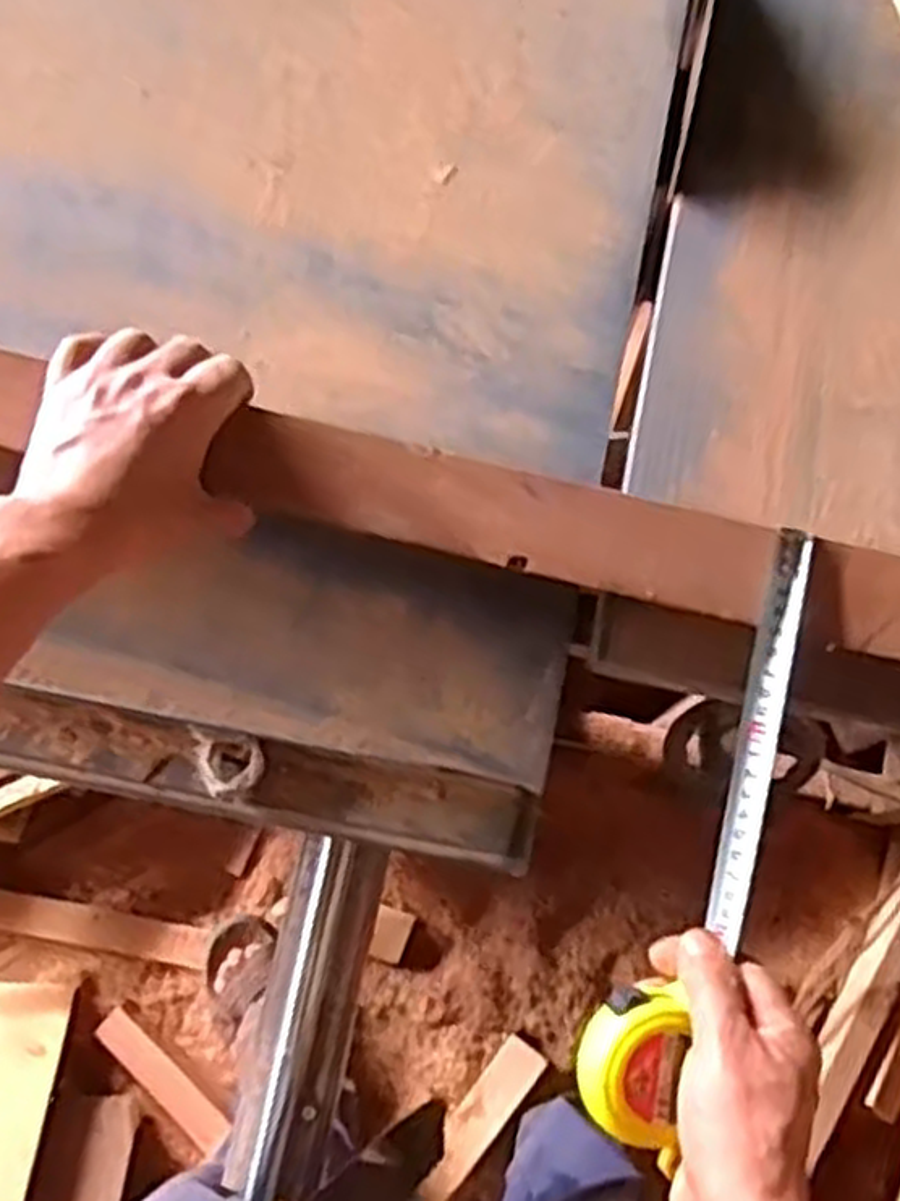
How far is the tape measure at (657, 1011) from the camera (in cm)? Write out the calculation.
Opposite edges: (792, 528), (617, 1139)
True size ≈ 30.3 cm
Size in the image = sqrt((792 - 617)^2 + (1139 - 528)^2) = 636 px
Focal length ≈ 1120 px
Distance from the camera = focal length * true size / size in the image = 1120 * 30.3 / 636 = 53.4 cm
